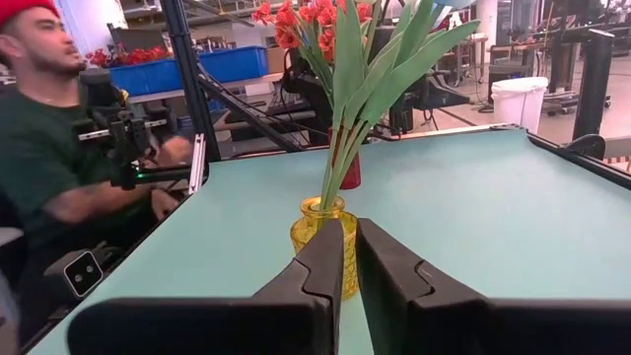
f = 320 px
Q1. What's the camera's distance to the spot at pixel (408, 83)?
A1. 0.229 metres.

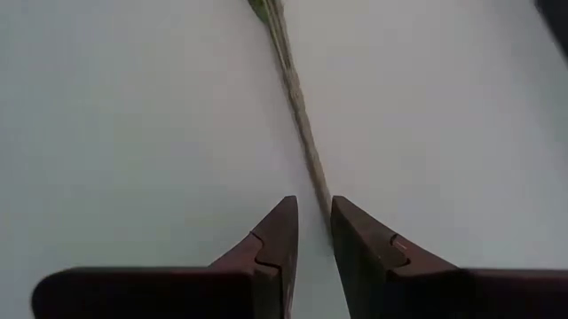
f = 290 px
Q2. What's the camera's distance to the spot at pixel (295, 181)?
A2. 0.137 metres.

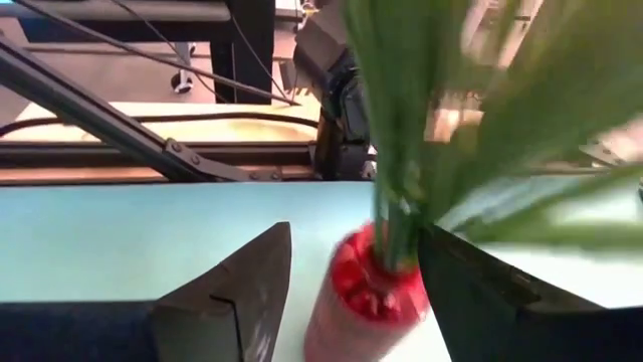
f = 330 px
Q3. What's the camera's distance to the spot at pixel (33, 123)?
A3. 0.343 metres.

